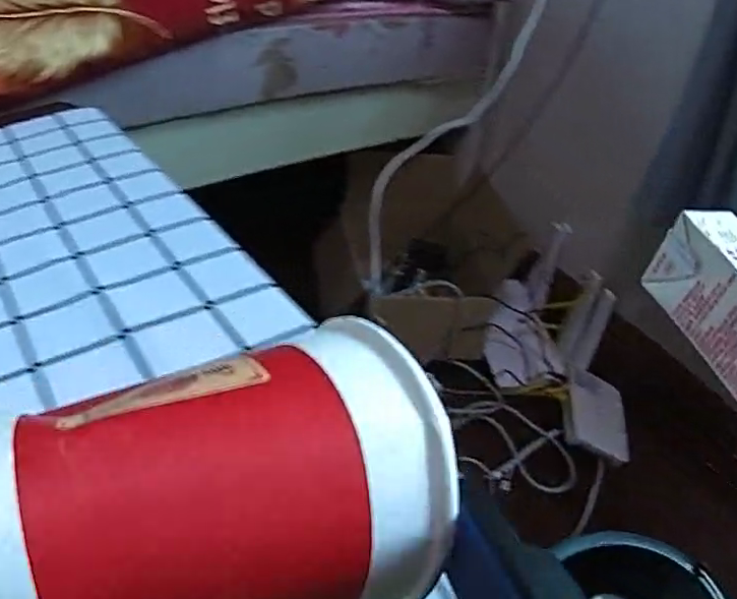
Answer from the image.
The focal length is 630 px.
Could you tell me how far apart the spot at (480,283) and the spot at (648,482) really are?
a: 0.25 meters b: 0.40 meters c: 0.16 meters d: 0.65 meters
b
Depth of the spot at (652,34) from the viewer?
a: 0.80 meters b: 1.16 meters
a
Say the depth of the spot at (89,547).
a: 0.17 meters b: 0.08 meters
b
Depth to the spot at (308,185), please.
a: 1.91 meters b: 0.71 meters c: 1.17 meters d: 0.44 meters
c
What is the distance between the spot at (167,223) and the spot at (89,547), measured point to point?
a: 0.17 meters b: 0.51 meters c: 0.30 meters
c
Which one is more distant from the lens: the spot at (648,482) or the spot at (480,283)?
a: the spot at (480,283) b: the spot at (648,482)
a
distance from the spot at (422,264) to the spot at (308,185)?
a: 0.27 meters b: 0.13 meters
a
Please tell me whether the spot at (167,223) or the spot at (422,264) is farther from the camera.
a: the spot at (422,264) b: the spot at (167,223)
a
